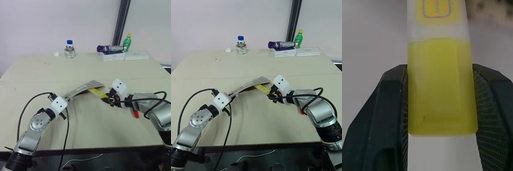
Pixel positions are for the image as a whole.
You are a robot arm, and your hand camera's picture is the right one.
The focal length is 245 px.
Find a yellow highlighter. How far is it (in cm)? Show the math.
Position in the image: (439, 56)
Edges: (407, 27), (467, 26)
Size in pixels = √((467 − 407)² + (27 − 26)²) = 60 px
Actual size ≈ 2.4 cm
Distance = focal length × actual size ÷ size in pixels = 245 × 2.4 ÷ 60 = 9.8 cm
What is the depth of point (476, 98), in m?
0.09
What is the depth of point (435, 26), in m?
0.10
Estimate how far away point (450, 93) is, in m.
0.09
